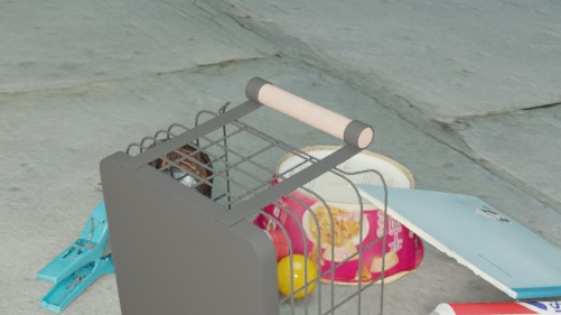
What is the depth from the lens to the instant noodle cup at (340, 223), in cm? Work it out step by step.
Edges: (254, 223), (401, 224)
Real size across the line of sight ≈ 14.6 cm
Size in the image = √((401 - 254)² + (224 - 223)²) = 147 px
Focal length ≈ 1030 px
Depth = focal length × real size / size in the image = 1030 × 14.6 / 147 = 102.3 cm
